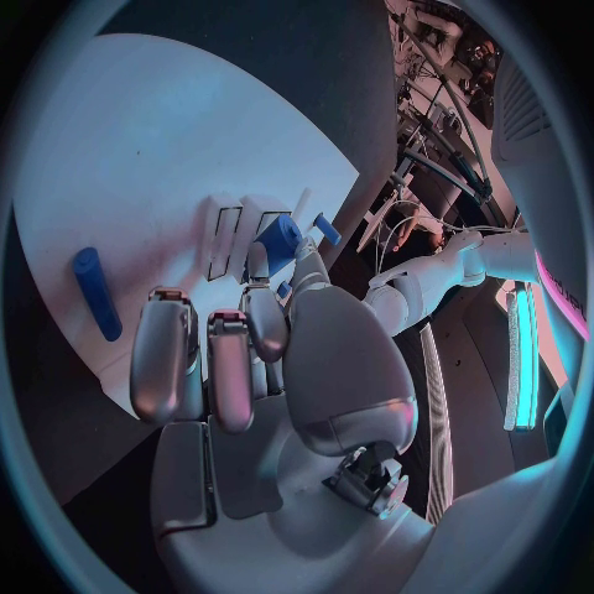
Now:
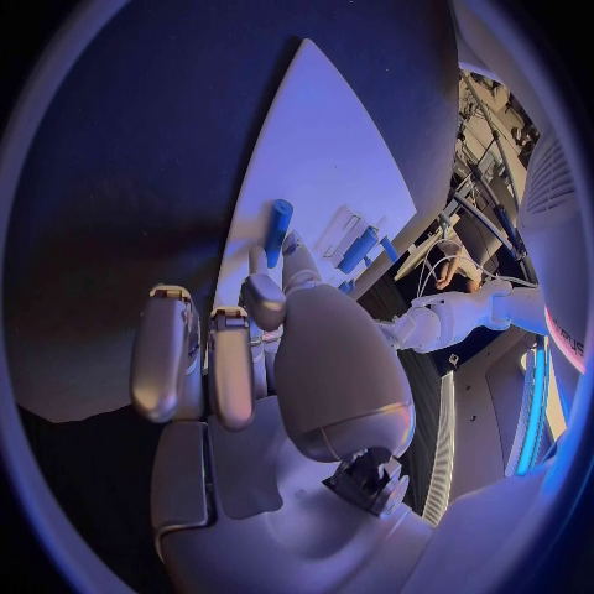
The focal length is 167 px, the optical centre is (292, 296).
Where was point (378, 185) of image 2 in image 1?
[266, 145]
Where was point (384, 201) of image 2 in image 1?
[294, 168]
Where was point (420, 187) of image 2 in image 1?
[355, 141]
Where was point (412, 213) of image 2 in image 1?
[353, 177]
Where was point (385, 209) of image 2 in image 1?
[302, 180]
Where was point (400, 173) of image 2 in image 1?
[309, 120]
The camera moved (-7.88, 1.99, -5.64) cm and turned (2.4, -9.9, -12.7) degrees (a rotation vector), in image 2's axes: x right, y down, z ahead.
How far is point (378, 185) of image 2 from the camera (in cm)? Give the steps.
Match in image 1: (266, 145)
Lens distortion: too large to triangulate
Depth ≈ 15.8 cm
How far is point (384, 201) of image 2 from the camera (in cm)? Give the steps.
Match in image 1: (294, 168)
Lens distortion: too large to triangulate
Depth ≈ 19.3 cm
